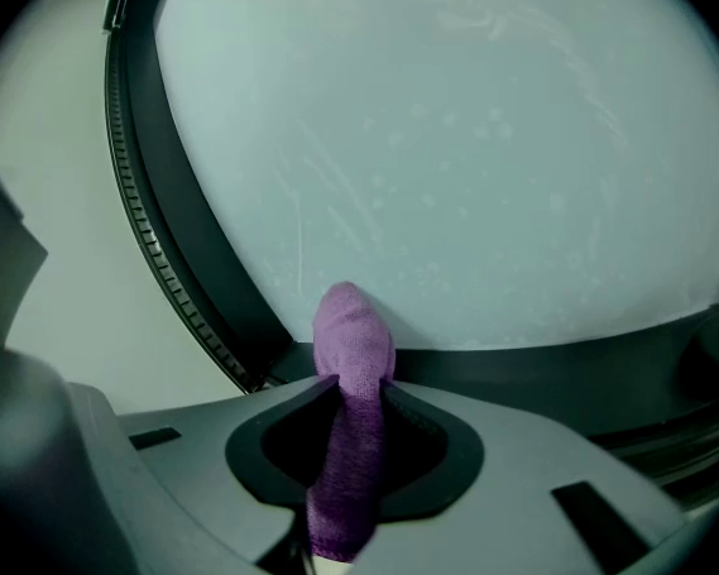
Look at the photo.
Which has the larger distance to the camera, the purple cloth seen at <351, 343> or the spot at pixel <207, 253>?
The spot at pixel <207, 253>.
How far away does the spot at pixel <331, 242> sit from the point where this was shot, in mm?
Roughly 119 millimetres.
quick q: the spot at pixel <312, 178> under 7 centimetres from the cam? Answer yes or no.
No.
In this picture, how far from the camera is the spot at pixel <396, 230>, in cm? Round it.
Roughly 9 centimetres.
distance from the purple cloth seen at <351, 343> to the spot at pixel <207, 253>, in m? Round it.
Roughly 0.19 metres.
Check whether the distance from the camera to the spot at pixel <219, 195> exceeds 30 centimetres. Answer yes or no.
No.
